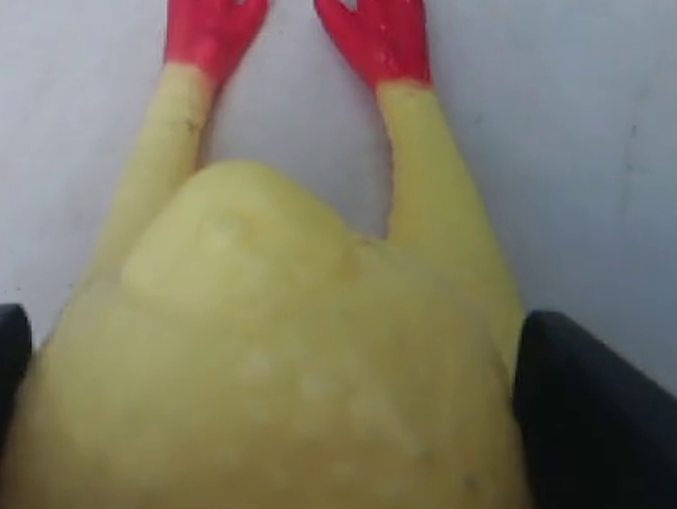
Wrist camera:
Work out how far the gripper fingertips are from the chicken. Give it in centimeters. 2.8 cm
